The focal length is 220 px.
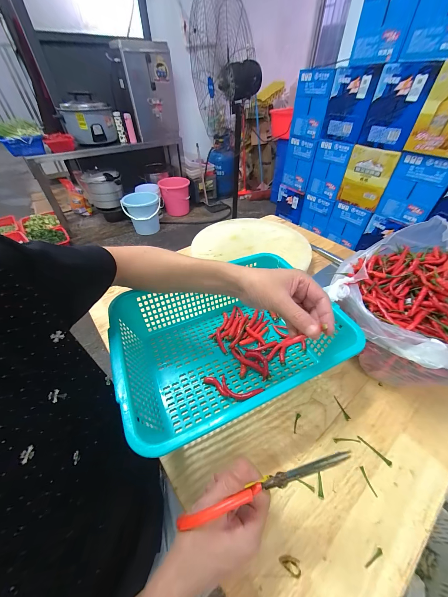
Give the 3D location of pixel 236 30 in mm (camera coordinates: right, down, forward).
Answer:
(53, -1193, 980)

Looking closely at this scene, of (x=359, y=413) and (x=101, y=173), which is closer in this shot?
(x=359, y=413)

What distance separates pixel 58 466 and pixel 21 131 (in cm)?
244.9

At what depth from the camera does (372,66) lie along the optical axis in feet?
3.128

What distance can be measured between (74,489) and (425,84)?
1.561m

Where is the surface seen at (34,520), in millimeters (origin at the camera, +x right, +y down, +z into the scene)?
(-188, 222, 220)

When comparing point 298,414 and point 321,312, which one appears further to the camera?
point 298,414

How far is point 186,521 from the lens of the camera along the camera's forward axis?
22.1 cm

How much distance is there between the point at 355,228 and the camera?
1.308 metres

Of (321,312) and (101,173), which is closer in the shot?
(321,312)

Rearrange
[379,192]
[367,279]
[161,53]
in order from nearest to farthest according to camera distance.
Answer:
1. [367,279]
2. [379,192]
3. [161,53]

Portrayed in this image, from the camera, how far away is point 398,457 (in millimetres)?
339

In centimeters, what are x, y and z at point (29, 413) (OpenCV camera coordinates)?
(-20.8, 12.3, 23.6)

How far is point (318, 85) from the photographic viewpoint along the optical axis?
117.0cm

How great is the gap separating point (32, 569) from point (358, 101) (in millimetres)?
1686

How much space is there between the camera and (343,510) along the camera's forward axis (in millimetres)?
300

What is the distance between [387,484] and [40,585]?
42.5cm

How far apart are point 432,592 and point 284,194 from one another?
1.921 m

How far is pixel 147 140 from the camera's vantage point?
7.301 feet

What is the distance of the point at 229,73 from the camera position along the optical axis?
1133 mm

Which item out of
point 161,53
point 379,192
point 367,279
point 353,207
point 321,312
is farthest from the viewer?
point 161,53

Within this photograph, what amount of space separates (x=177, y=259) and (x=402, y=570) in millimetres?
493

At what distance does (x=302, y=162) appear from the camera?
4.649ft
